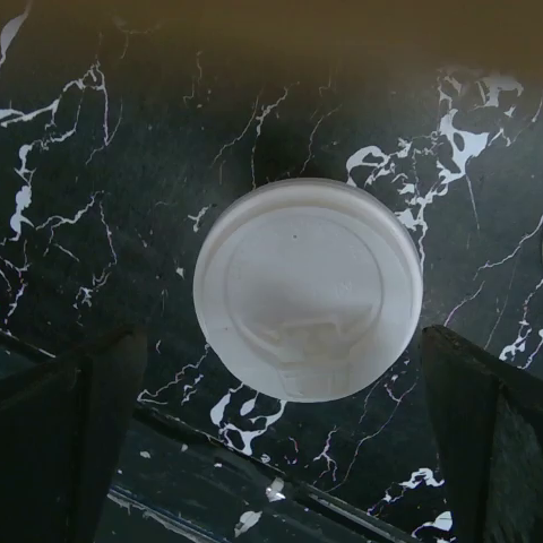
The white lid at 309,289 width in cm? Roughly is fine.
roughly 9 cm

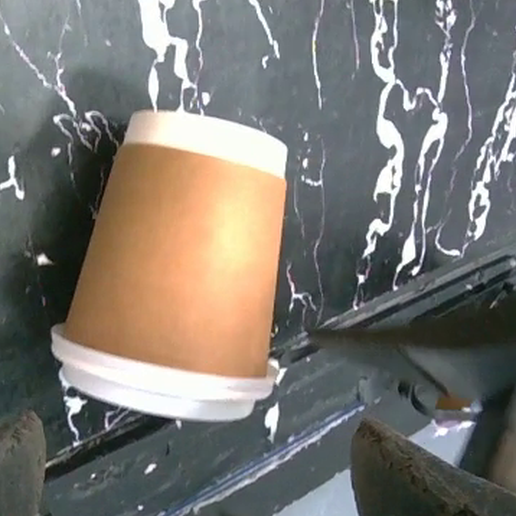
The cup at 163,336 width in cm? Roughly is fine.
roughly 7 cm

